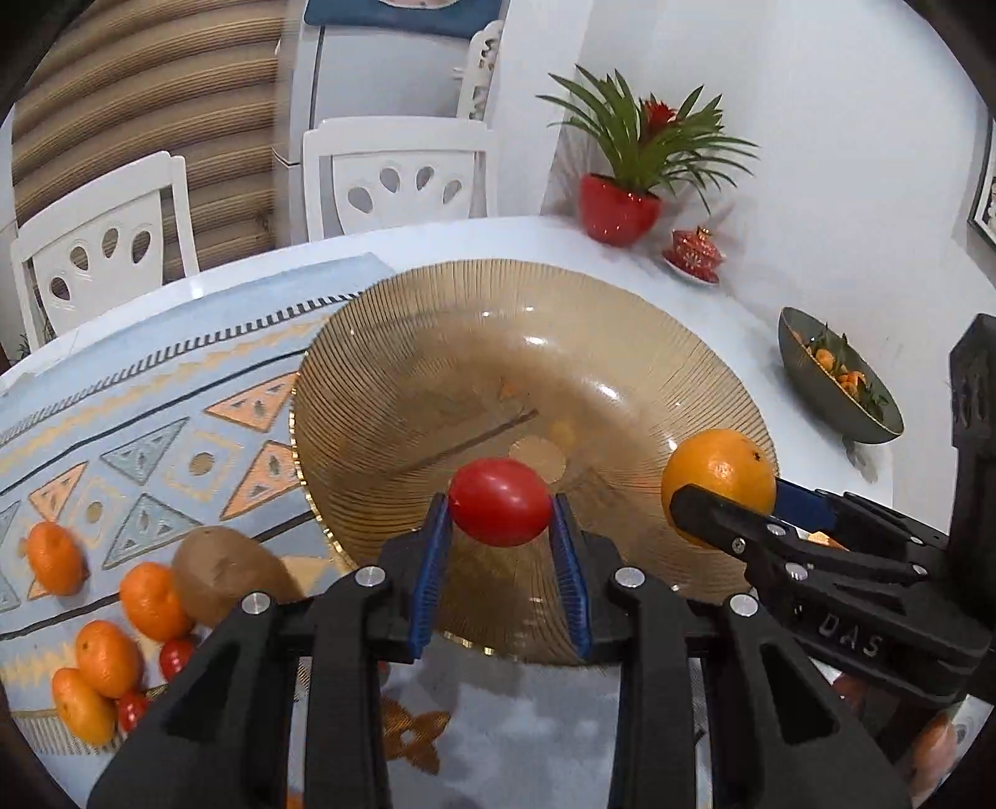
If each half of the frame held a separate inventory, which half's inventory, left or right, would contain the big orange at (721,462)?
right
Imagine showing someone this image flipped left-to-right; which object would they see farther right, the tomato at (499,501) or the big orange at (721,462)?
the tomato
